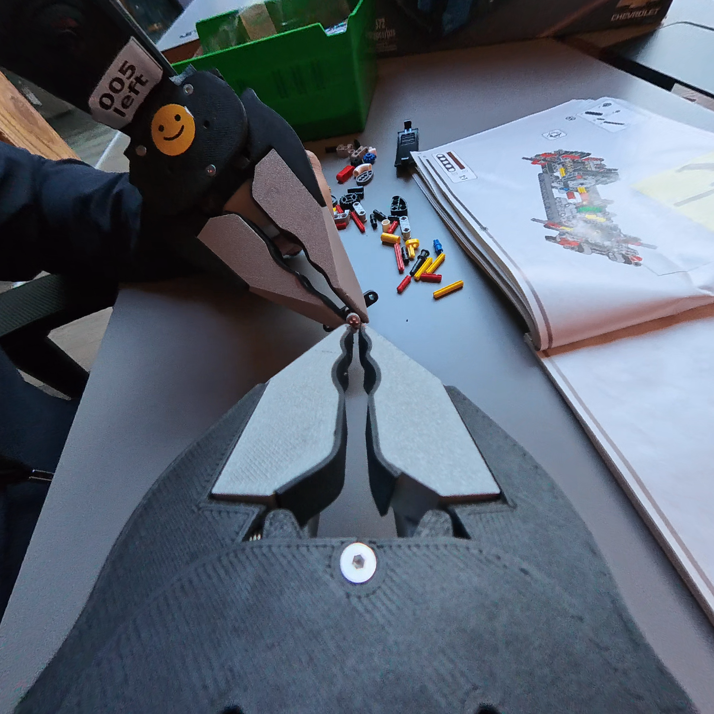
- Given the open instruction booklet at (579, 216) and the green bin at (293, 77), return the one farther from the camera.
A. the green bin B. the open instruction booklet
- A. the green bin
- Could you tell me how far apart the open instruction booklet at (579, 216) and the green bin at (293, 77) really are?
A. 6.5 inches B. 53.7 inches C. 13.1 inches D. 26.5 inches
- C. 13.1 inches
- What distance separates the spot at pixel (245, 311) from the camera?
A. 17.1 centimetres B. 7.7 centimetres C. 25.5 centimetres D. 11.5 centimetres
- C. 25.5 centimetres
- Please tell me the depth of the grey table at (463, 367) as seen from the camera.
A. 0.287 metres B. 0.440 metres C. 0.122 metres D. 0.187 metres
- D. 0.187 metres
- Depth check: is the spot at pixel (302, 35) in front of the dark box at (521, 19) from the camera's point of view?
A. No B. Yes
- B. Yes
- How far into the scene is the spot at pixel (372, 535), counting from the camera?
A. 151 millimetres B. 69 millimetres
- A. 151 millimetres
